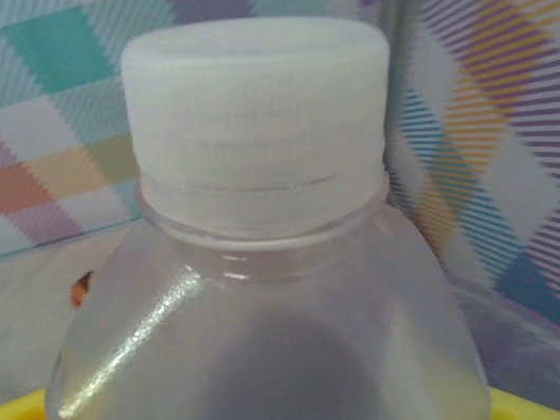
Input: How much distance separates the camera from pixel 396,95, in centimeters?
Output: 59.8cm.
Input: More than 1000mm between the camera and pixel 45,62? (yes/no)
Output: No.
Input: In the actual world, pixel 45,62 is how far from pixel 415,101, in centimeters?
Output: 45.4cm.
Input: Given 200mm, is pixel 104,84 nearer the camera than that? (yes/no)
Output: No.
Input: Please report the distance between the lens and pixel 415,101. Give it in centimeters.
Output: 56.4cm.
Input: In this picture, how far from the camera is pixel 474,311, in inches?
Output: 10.9in.
